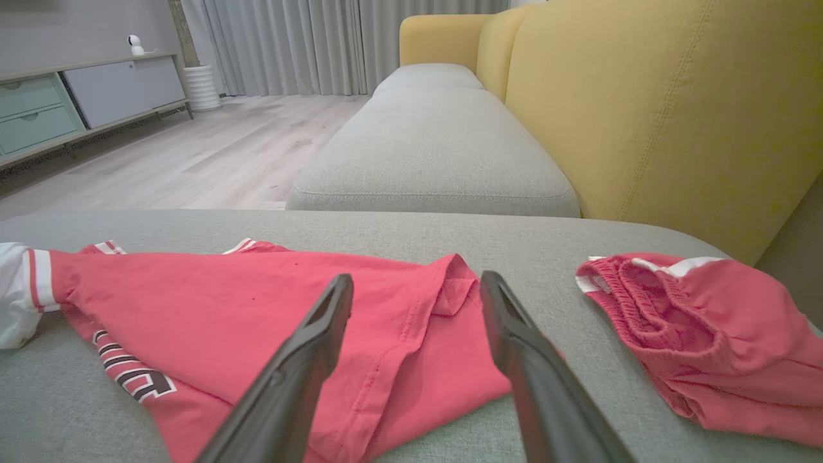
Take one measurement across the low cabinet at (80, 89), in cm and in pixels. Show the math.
True size ≈ 37.1 cm
Opposite edges: (73, 65), (94, 133)
Apparent size = √((94 - 73)² + (133 - 65)²) = 71 px
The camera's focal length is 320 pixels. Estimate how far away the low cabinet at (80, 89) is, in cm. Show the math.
Distance from the camera = focal length × true size / apparent size = 320 × 37.1 / 71 = 167.2 cm
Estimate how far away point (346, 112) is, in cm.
266.6
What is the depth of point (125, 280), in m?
0.250
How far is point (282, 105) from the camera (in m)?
3.007
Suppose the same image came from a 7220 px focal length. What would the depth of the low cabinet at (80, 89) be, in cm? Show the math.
Distance from the camera = focal length × true size / apparent size = 7220 × 37.1 / 71 = 3772.7 cm
